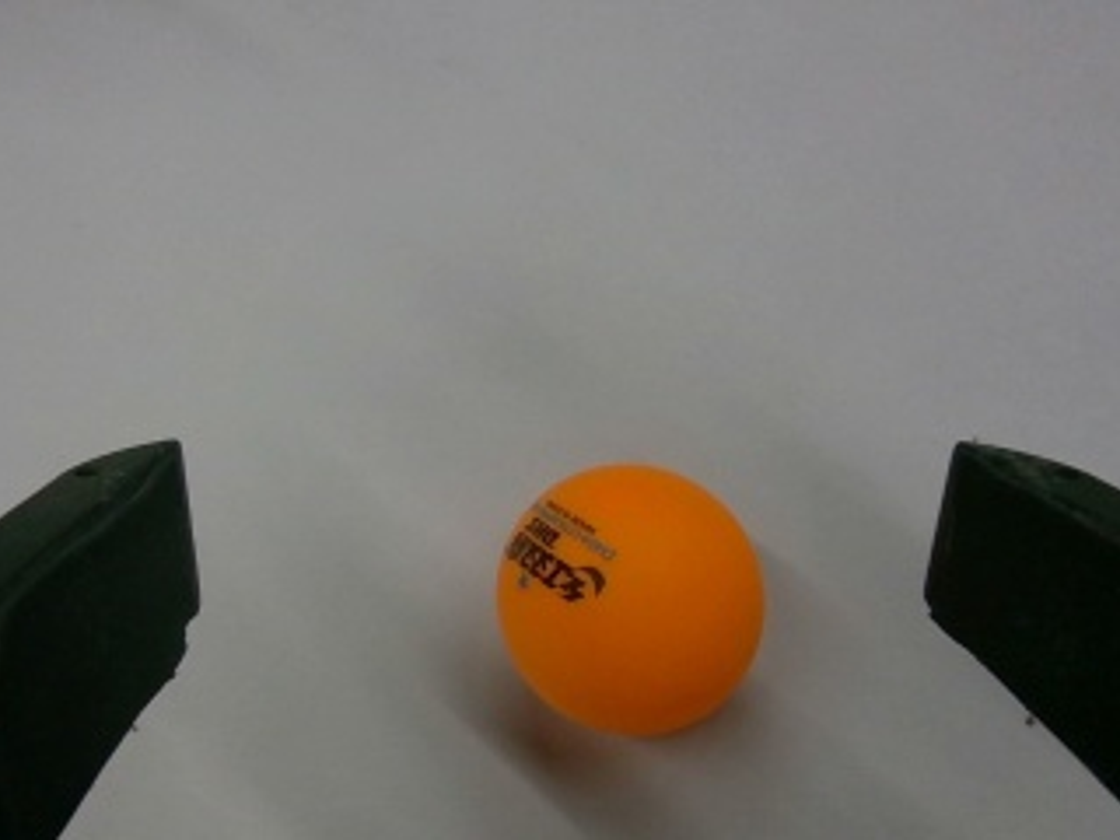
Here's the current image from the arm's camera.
What gripper opening do I need for the orange ball? In centimeters, please. No need to be exact. Number only.
4
Could you estimate how far the orange ball is from the camera? In centimeters, please. No need to be exact. Number only.
10
